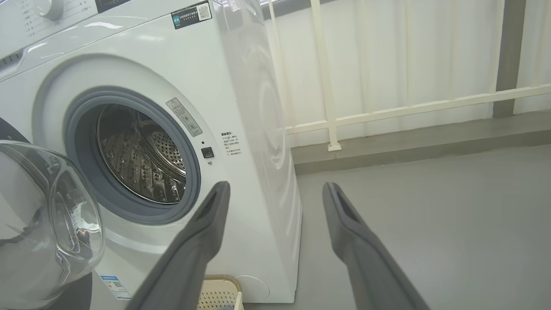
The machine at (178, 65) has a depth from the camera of 41 centimeters.
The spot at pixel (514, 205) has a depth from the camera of 77 centimeters.
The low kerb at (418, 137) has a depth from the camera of 128 centimeters.
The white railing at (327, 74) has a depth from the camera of 124 centimeters.
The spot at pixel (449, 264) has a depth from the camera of 63 centimeters.
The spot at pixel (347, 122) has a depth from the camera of 133 centimeters.
